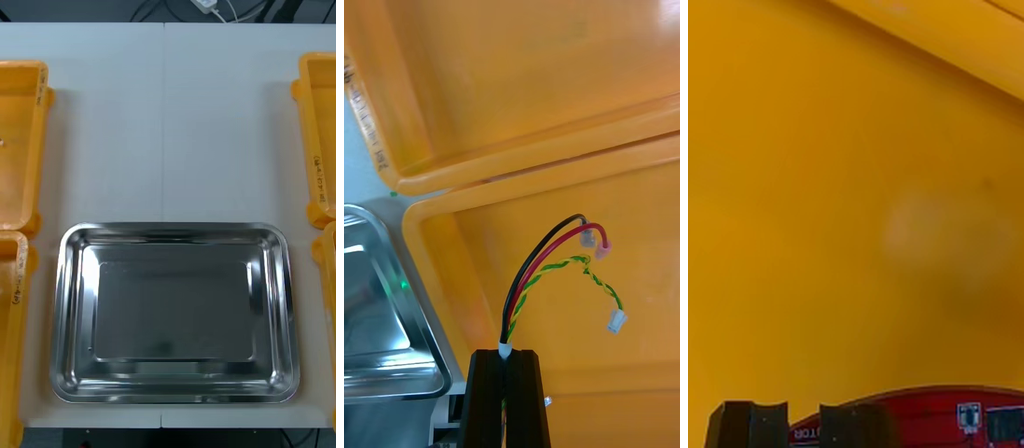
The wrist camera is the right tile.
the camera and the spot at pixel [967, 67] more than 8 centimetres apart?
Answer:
yes
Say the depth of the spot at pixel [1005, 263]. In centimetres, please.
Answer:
24.6 centimetres
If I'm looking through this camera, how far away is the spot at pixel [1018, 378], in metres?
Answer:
0.269 metres
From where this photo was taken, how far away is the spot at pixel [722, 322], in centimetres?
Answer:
25.0 centimetres
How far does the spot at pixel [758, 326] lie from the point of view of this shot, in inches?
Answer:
9.9 inches
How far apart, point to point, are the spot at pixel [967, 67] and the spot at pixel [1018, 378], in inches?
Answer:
6.2 inches
